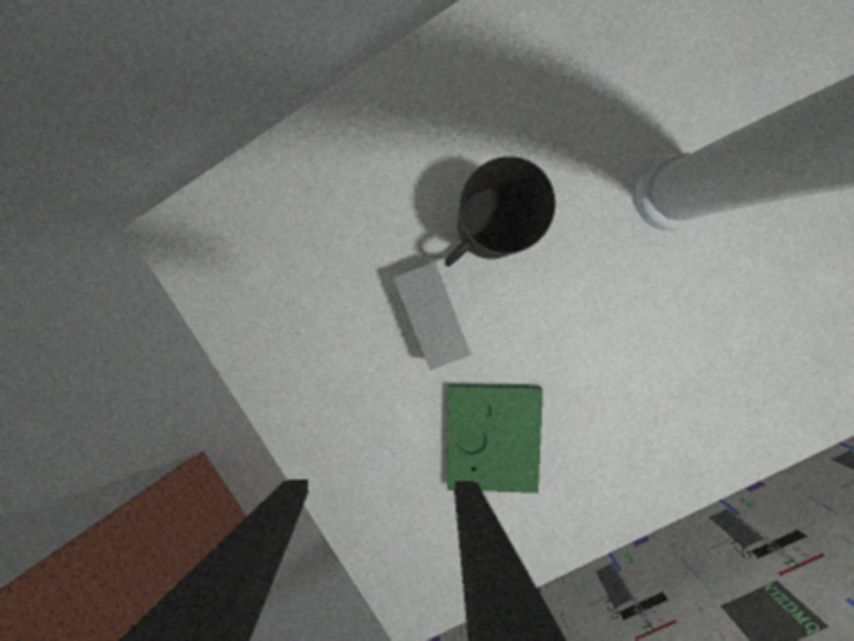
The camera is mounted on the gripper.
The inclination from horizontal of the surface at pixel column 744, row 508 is 90°.
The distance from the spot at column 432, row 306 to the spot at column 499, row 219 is 15 cm.
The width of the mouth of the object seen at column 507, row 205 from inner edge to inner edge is 9 cm.
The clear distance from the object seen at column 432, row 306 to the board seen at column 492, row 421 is 4 cm.
